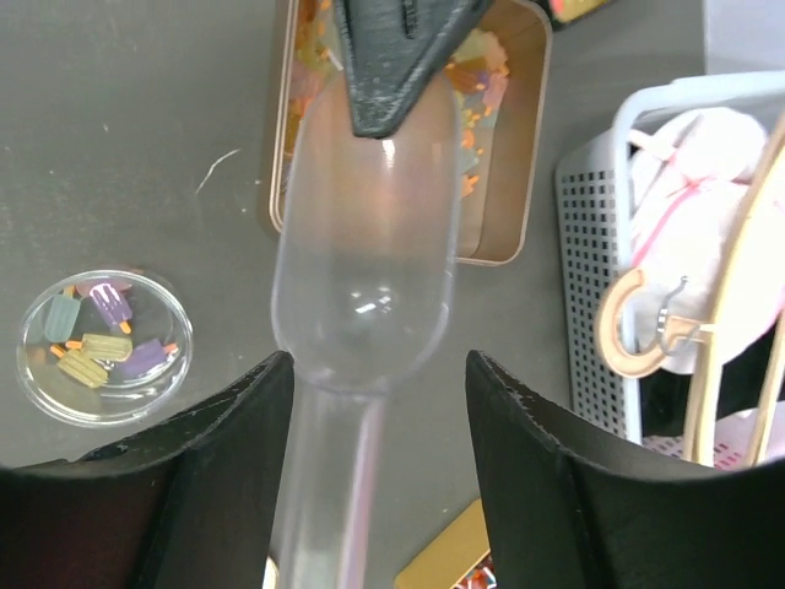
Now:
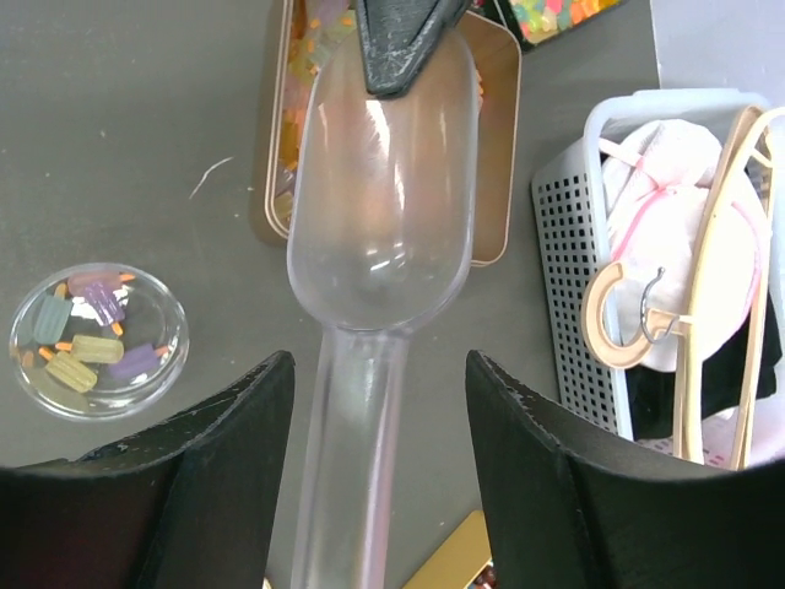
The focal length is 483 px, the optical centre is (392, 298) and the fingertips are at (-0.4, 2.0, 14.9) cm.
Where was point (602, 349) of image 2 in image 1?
[615, 357]
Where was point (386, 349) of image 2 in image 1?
[364, 407]
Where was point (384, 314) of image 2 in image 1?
[366, 365]
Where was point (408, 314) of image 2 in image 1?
[388, 369]
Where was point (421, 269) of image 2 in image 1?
[404, 320]
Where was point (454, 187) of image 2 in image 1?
[439, 230]
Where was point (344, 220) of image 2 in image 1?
[329, 263]
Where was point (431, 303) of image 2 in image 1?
[411, 359]
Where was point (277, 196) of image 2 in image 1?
[282, 194]
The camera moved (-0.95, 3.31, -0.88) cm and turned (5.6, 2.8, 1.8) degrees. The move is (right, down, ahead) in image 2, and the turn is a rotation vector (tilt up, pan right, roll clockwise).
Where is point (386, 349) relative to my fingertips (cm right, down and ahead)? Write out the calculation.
Same point in image 1: (364, 407)
Lens distortion: small
Corrected for the turn = (364, 407) rotated by (-5.6, -2.8, -1.8) degrees = (343, 460)
Parallax in y = 460 - 349 = 111 px
Pixels from centre = 460 - 298 = 162 px
Depth = (focal length · move down - pixels from centre · move ahead) / parallax = (483 · 3.31 - 162 · (-0.88)) / 111 = (1598.73 - (-142.56)) / 111 = 1741.29 / 111 = 15.7 cm
Right of the camera = (x - centre x) · depth / focal length = (386 - 392) · 15.7 / 483 = -0.2 cm
Down from the camera = (y - centre y) · depth / focal length = (349 - 298) · 15.7 / 483 = 1.7 cm
From the fingertips = (right, down, depth) - fingertips = (-0.2, 1.7, 15.7) - (-0.4, 2.0, 14.9) = (0.2, -0.3, 0.8) cm
Between the fingers? maybe
